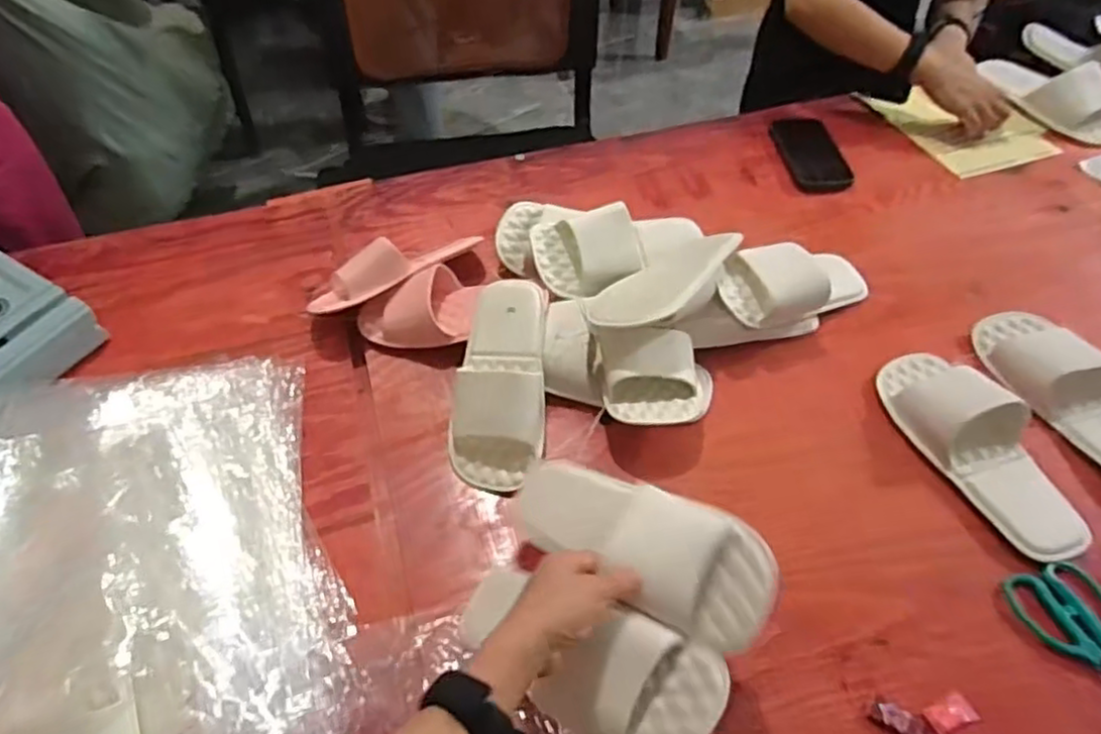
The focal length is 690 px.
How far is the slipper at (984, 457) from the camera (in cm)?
68.4
